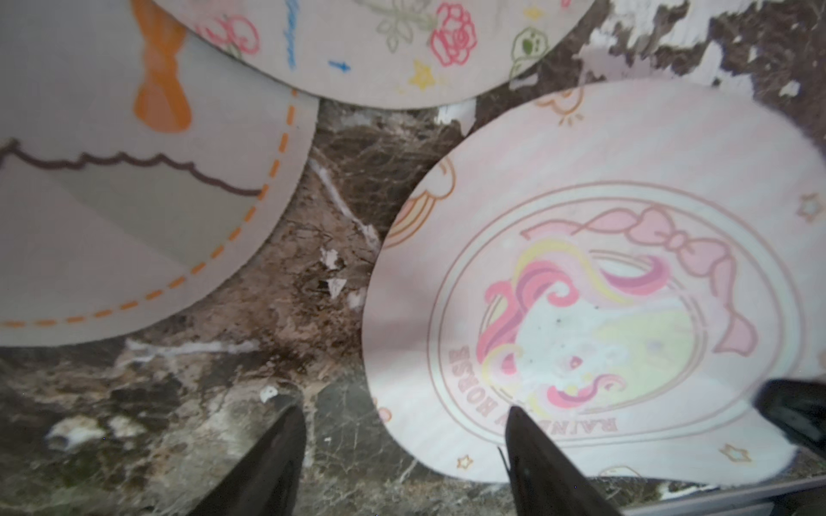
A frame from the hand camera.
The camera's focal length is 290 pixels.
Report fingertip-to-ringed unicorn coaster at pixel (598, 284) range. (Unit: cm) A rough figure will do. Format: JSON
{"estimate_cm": 9}
